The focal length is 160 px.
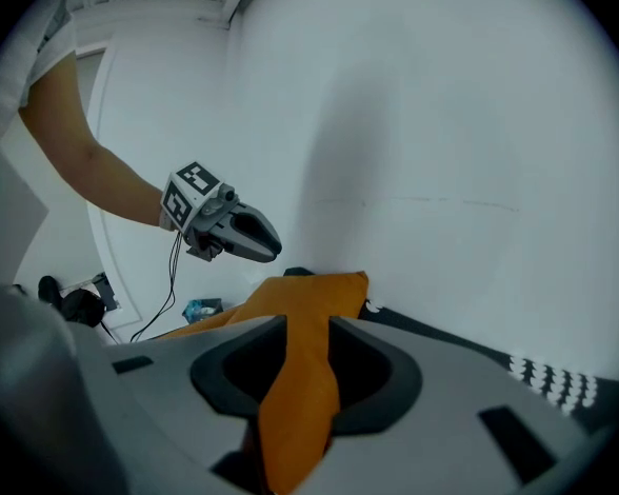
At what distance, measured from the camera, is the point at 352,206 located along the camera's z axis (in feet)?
1.452

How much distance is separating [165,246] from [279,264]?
32.21 inches

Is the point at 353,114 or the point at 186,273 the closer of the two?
the point at 353,114

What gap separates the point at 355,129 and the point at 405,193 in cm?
22.2

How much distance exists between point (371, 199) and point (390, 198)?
52 mm

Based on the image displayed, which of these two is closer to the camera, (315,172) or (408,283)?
(408,283)

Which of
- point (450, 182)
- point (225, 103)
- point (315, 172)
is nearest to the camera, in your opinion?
point (450, 182)

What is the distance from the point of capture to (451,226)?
10.44 inches

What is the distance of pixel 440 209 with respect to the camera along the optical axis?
0.274 m

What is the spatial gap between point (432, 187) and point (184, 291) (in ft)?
4.732

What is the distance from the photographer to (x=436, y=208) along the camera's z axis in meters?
0.280

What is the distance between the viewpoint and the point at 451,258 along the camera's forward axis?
0.277 m

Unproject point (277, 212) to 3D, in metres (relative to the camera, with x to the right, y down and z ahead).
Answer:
(-0.153, -0.169, 0.741)

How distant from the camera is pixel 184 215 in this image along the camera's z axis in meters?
0.178

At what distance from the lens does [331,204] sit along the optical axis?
49.7 cm

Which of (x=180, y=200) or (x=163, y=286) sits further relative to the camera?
(x=163, y=286)

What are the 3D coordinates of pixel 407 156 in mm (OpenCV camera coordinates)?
(220, -201, 291)

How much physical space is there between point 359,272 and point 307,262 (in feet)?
0.790

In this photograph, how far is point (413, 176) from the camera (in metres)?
0.298

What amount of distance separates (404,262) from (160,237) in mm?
1324

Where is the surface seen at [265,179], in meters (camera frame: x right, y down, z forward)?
(-0.223, -0.347, 0.758)

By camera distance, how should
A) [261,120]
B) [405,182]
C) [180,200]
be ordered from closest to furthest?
[180,200]
[405,182]
[261,120]

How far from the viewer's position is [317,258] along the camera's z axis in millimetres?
606
